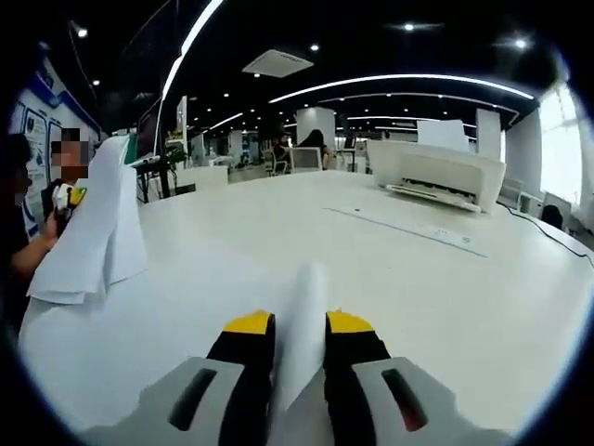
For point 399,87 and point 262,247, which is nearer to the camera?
point 262,247

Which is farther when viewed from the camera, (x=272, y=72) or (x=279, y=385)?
(x=272, y=72)

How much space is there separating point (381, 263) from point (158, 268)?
0.24m

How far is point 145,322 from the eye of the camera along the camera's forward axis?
0.10 meters

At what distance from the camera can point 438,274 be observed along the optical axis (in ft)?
0.50

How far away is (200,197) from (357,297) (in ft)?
1.65

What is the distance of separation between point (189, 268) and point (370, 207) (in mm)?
330

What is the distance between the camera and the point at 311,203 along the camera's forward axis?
1.336 feet

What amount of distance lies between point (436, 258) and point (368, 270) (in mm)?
93

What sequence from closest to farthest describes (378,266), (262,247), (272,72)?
(378,266)
(262,247)
(272,72)

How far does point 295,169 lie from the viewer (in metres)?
2.87

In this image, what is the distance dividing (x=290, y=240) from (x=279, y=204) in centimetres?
17.2

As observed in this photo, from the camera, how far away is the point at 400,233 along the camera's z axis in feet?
0.82

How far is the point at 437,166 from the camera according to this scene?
425mm

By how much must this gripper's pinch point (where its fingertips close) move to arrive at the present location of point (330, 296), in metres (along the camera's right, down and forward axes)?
(0.014, 0.000, 0.015)

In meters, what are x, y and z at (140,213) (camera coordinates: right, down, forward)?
(-0.406, -0.032, 0.385)

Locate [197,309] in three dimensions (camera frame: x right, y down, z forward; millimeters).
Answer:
(-76, 64, 125)

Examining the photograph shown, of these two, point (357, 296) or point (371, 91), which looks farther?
point (371, 91)

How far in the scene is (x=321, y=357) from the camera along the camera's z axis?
0.08 m

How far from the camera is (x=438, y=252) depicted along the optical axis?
194 mm

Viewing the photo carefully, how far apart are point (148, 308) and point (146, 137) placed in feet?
2.75

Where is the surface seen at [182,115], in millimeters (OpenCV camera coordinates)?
(-2054, -1962, 2634)

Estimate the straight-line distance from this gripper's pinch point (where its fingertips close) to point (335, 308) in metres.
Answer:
0.02

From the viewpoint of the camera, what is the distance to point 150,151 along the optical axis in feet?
1.82

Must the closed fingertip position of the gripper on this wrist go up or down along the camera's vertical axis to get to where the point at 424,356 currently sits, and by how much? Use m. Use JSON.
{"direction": "down", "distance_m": 0.023}

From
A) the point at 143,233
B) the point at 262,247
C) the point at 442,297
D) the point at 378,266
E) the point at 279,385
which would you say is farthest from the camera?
the point at 143,233

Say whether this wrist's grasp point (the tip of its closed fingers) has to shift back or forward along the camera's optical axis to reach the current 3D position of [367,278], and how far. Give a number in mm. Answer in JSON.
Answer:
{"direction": "forward", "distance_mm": 35}
